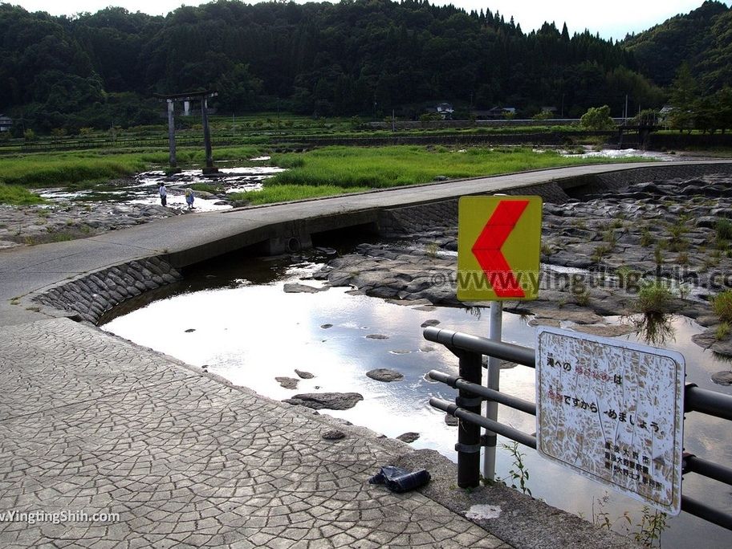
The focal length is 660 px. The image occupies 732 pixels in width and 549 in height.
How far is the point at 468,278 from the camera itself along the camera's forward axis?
3264 millimetres

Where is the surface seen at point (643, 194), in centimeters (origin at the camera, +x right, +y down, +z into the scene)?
(821, -236, 1972)

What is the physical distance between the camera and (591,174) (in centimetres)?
2237

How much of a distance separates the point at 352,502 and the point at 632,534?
1782mm

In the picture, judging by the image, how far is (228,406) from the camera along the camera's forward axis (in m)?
4.54

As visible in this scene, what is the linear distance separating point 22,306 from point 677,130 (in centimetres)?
4971

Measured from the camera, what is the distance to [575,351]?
2.52 meters

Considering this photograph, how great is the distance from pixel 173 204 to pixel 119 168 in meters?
12.6

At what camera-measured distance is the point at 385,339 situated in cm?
780

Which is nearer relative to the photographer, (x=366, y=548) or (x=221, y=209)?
(x=366, y=548)

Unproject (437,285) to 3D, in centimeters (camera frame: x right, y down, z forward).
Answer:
(107, 16, 993)

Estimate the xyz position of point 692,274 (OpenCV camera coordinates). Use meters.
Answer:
(5.02, -0.01, 10.25)

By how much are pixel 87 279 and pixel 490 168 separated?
1864 centimetres

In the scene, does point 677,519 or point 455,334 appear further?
point 677,519

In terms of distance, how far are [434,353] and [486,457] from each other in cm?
386

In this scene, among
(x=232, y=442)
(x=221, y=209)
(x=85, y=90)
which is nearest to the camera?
(x=232, y=442)

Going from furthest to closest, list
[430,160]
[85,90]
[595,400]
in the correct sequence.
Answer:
[85,90], [430,160], [595,400]

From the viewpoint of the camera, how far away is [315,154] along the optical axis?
36.0 metres

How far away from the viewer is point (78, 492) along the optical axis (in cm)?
337

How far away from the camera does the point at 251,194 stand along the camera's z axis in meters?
19.0

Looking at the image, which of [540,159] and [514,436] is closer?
[514,436]

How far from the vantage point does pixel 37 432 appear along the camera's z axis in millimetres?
4146

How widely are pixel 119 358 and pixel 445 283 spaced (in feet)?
18.1
